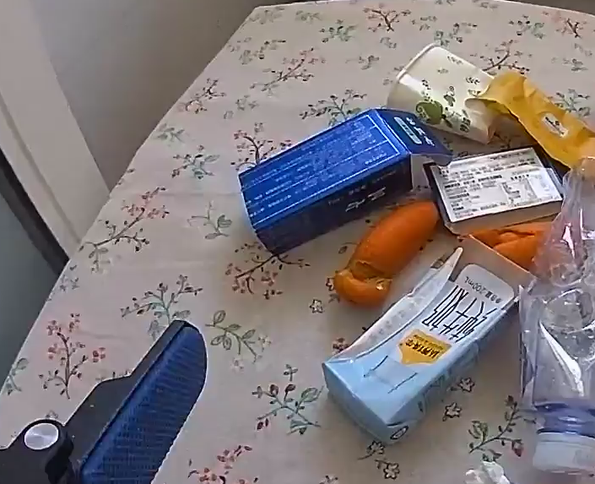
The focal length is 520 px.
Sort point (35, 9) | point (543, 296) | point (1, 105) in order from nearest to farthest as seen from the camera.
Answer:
1. point (543, 296)
2. point (1, 105)
3. point (35, 9)

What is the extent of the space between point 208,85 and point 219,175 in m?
0.140

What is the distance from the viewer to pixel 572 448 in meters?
0.208

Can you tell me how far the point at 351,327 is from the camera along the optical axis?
312 mm

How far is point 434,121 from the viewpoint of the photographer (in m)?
0.376

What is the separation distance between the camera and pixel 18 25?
309mm

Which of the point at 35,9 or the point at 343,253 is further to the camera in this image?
the point at 35,9

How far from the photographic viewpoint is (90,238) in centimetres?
39.0

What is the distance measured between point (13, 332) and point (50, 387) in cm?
9.7

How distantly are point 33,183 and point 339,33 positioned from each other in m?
0.341

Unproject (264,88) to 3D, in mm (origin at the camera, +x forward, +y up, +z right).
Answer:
(480, 143, -34)

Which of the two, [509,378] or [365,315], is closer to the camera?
[509,378]

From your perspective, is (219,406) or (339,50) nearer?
(219,406)

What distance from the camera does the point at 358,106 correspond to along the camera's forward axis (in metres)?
0.434

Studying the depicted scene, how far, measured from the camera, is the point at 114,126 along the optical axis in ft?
2.059

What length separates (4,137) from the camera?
1.046 feet

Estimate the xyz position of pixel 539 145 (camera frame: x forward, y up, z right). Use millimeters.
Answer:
(350, 70, 177)

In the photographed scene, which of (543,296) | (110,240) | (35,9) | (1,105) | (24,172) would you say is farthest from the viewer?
(35,9)

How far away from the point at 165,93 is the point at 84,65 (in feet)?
0.599

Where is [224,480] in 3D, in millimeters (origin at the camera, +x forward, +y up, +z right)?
(264, -129, -45)

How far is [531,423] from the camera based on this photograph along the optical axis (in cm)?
25.2

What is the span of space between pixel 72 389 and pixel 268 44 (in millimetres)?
395

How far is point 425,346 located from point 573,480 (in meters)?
0.109
